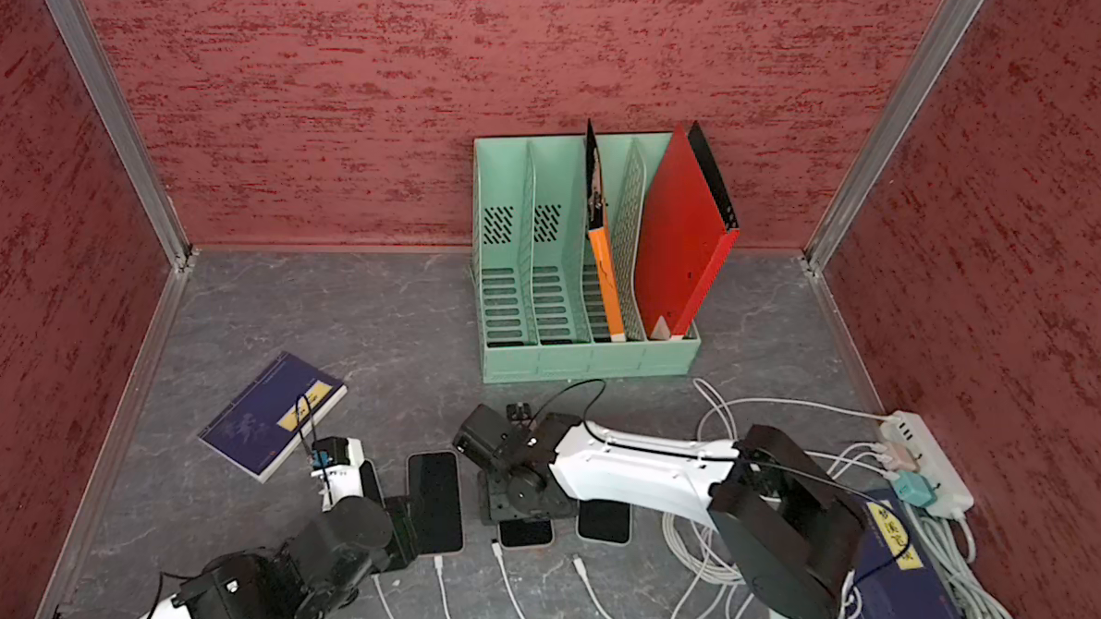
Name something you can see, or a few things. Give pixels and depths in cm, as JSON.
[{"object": "red folder", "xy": [678, 231], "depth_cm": 99.9}, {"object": "green file organizer", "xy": [541, 305], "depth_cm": 115.4}, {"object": "orange folder", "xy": [594, 185], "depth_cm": 89.9}, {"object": "white power strip", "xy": [952, 498], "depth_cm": 90.0}]
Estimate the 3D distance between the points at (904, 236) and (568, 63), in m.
0.588
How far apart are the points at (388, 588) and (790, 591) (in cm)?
51.3
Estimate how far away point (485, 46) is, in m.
0.955
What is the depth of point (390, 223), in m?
1.232
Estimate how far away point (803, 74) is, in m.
0.997
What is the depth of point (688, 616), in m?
0.831
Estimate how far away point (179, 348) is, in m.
1.093
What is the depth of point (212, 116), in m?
1.053
